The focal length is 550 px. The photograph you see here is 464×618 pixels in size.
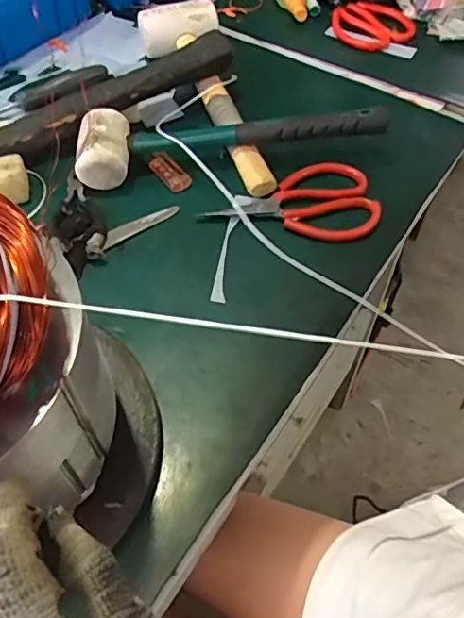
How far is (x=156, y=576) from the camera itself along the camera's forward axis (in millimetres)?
347

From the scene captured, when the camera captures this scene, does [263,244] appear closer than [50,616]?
No

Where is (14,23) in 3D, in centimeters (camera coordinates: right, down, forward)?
(-24.2, -31.9, 58.3)

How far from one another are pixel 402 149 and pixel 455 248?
2.810ft

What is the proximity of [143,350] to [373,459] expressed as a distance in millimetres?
839

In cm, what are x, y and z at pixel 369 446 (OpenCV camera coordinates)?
(27.3, 27.3, 114.2)

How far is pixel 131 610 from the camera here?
21.5 cm

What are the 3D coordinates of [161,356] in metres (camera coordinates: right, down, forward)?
(-0.053, 0.034, 0.411)

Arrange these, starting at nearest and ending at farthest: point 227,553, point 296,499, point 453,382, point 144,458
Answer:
point 144,458 < point 227,553 < point 296,499 < point 453,382

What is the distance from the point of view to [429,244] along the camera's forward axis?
1.326m

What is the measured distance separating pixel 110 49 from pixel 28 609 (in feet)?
2.007

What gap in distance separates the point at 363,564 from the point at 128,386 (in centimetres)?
25.9

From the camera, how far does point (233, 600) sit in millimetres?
524

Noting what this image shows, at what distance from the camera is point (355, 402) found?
119.5 centimetres

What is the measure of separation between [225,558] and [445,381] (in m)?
0.803

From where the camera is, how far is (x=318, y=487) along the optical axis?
1049mm

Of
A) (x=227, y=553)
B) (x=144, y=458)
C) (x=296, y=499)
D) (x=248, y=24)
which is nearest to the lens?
(x=144, y=458)

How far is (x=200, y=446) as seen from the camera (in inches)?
15.06

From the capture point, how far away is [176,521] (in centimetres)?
36.3

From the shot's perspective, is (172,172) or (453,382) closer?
(172,172)

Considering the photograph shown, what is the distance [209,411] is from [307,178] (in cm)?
23.5

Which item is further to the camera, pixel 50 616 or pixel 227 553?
pixel 227 553

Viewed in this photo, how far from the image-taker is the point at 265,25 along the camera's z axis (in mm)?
654
